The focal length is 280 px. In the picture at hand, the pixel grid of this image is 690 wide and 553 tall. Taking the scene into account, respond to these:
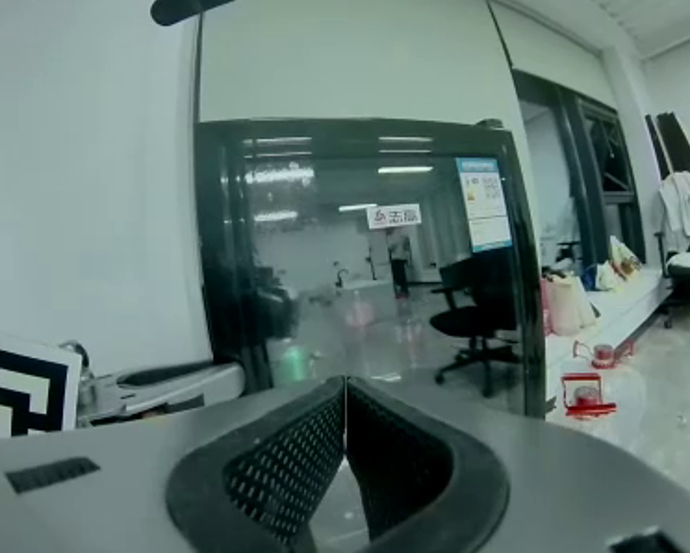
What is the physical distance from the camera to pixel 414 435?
0.246ft

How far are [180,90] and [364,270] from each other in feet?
3.080

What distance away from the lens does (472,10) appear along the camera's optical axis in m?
1.275

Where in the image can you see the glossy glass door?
(349,242)

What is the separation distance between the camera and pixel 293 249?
0.799ft

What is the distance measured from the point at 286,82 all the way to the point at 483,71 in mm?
1183

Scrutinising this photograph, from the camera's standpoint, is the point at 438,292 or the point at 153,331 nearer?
the point at 438,292

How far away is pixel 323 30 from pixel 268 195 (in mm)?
1288

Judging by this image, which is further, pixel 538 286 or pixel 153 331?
pixel 153 331

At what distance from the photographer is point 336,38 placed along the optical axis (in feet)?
3.317

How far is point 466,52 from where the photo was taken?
4.084ft

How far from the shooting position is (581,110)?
1.689 meters

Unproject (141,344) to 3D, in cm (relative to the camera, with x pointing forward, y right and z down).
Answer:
(69.6, -57.4, 20.3)

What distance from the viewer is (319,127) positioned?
0.244m

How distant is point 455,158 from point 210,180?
0.846 ft

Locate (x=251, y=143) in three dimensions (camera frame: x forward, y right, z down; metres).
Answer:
(0.228, -0.085, -0.118)

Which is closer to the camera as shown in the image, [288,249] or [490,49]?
[288,249]

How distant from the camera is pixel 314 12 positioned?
0.975 m
